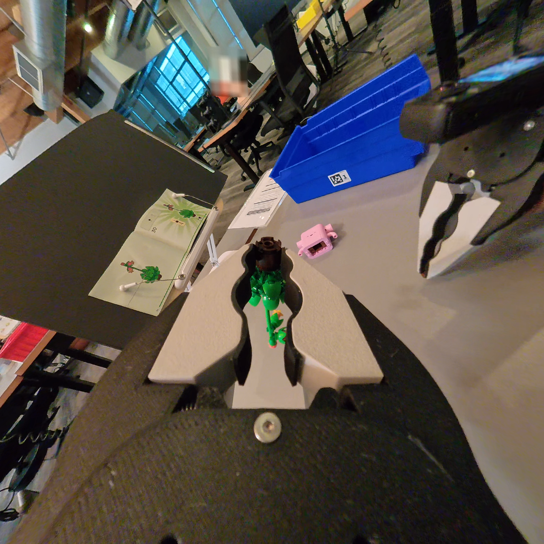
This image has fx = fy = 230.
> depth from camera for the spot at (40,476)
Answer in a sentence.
The spot at (40,476) sits about 2.03 meters away.
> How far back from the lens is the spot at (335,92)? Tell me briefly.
2.99 meters from the camera.
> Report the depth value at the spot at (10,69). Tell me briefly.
3.74 meters.
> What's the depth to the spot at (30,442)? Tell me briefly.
Approximately 1.24 meters.
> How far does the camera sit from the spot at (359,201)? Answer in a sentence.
The camera is 0.45 meters from the spot at (359,201).
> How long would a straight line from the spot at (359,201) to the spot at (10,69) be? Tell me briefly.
Around 6.39 meters, point to point.
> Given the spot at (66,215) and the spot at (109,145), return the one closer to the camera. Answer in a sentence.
The spot at (66,215) is closest.
